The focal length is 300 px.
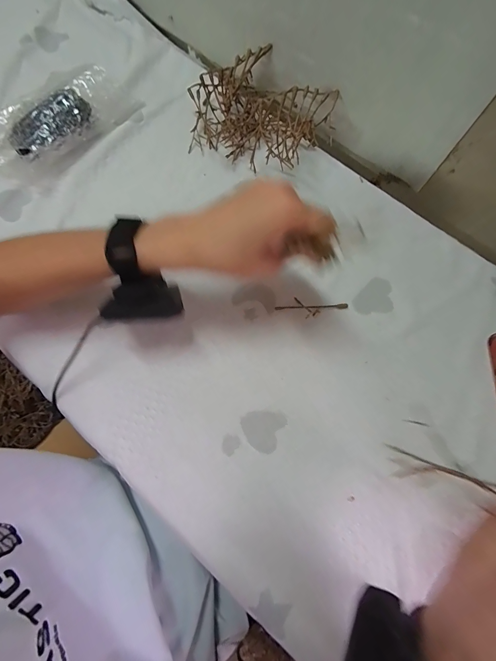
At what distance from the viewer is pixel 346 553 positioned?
0.931 ft

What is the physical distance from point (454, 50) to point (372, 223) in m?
0.165

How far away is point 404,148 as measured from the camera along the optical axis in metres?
0.367

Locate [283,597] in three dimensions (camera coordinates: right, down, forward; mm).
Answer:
(32, 242, 273)

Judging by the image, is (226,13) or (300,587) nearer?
(300,587)

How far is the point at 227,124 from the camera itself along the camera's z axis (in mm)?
399

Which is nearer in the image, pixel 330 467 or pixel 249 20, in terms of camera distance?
pixel 330 467

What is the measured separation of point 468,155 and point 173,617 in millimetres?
608

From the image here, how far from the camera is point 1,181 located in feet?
1.259

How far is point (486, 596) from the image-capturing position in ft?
0.579

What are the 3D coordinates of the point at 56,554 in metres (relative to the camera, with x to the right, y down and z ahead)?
(-0.179, 0.209, 0.281)

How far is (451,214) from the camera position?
1.324 feet

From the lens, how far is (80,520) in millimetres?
315

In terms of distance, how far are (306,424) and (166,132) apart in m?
0.420

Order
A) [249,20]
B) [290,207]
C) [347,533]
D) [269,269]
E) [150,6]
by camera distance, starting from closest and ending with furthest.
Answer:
[290,207]
[269,269]
[347,533]
[249,20]
[150,6]

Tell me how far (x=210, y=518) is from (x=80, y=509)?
0.473ft

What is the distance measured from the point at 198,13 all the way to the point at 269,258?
1.512 feet

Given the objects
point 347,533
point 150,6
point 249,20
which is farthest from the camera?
point 150,6

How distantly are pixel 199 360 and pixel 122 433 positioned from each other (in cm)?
10.9

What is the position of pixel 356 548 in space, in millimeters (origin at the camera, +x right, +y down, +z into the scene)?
(103, 206, 285)

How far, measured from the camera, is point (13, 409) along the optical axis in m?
0.679

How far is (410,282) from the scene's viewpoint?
0.364 metres

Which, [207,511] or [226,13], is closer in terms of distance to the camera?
[207,511]
